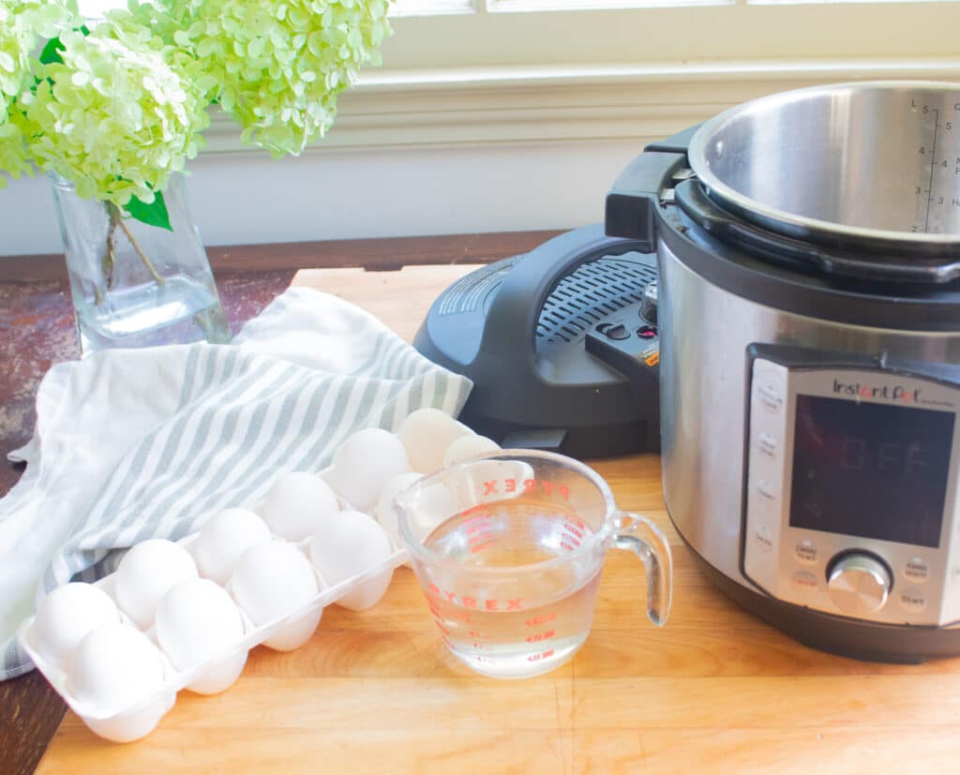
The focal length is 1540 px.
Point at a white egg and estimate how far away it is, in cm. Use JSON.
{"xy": [201, 631], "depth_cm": 80.0}
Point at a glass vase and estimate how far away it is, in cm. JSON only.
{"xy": [137, 274], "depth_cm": 109.9}
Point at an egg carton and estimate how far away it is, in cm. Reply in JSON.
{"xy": [251, 636], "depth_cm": 80.9}
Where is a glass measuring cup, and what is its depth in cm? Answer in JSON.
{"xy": [520, 558], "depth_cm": 87.0}
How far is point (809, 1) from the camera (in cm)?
131.6
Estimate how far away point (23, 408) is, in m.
1.122
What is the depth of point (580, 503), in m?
0.853
